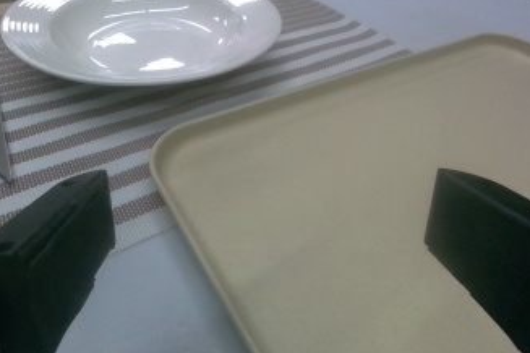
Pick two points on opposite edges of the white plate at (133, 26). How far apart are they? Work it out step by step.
True size ≈ 20.3 cm
Edges: (2, 34), (279, 19)
Size in the image = √((279 - 2)² + (34 - 19)²) = 277 px
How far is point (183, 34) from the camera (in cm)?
31.6
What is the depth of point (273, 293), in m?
0.16
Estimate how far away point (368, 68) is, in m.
0.28
